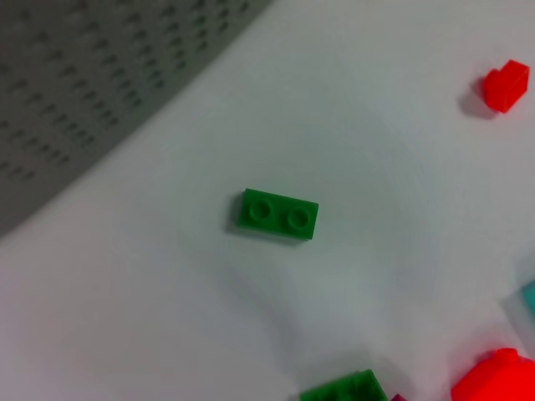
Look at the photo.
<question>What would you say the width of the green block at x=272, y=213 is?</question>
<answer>~1.5 cm</answer>
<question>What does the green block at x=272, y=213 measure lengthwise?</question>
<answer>~3.0 cm</answer>
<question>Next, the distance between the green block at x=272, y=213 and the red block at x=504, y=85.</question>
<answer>~11.2 cm</answer>
